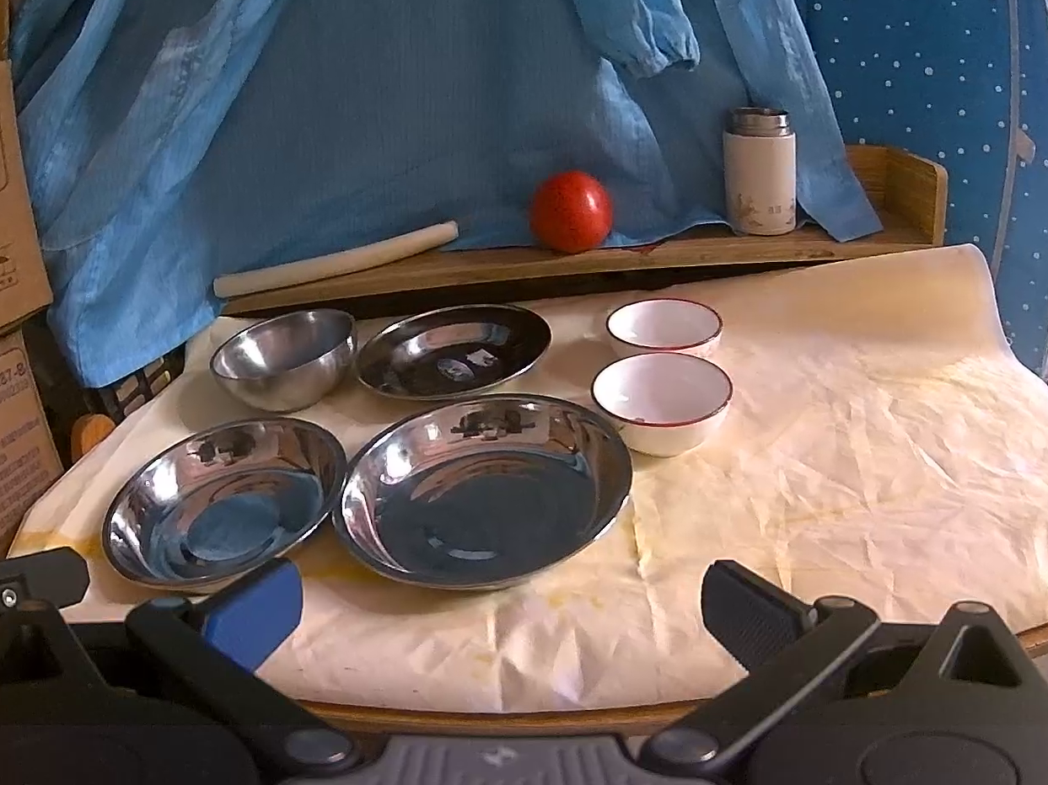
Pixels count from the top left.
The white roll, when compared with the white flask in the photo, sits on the left.
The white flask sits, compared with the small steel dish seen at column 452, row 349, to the right in the photo.
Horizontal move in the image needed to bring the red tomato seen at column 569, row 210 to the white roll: left.
